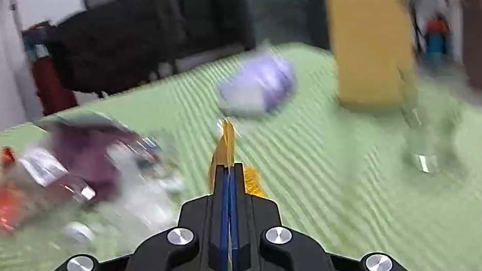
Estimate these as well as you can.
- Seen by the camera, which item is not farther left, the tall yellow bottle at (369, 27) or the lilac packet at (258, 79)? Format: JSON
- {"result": "the tall yellow bottle"}
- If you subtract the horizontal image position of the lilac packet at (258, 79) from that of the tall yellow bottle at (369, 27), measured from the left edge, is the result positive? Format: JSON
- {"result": "yes"}
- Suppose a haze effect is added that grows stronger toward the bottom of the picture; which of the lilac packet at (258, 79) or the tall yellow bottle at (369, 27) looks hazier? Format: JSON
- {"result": "the lilac packet"}
